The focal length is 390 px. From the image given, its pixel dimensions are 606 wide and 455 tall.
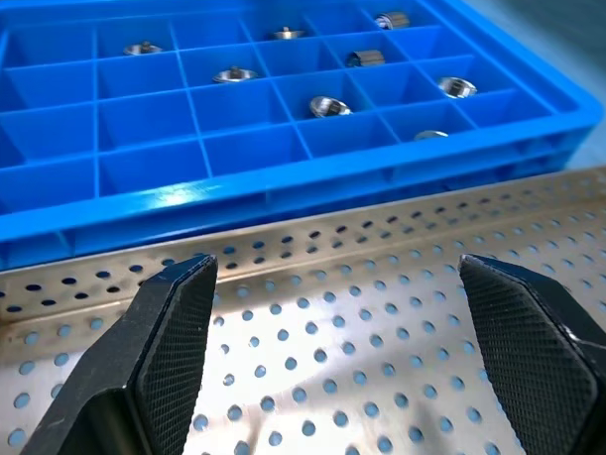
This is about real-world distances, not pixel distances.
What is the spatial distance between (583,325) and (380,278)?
15.3 centimetres

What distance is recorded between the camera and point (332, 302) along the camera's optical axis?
0.208 meters

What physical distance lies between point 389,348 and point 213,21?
0.941 feet

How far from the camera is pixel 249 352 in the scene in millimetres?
187

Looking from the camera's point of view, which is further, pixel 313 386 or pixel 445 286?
pixel 445 286

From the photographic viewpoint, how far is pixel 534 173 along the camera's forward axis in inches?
10.05

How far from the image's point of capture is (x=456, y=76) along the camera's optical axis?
1.034 feet

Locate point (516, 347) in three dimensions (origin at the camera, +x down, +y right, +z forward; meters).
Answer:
(0.024, 0.042, 0.078)

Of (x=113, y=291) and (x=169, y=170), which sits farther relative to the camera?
(x=169, y=170)

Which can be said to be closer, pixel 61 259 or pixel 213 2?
pixel 61 259

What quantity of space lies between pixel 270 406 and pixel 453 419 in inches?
3.27

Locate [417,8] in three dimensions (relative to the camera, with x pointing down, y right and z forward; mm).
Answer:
(-202, 105, 357)

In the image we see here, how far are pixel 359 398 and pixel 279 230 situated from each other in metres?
0.086

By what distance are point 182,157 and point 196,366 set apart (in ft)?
0.529

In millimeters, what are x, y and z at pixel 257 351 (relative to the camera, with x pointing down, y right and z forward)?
(60, -22, 188)

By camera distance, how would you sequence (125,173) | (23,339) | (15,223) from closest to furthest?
(15,223), (23,339), (125,173)

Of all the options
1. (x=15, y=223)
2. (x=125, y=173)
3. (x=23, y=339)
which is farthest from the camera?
(x=125, y=173)

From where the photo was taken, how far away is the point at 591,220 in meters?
0.262

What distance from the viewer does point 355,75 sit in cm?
28.3

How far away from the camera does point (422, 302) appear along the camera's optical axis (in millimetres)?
212

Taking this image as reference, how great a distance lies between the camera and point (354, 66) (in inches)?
12.13

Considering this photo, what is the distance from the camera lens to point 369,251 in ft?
0.755

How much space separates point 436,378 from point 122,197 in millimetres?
166
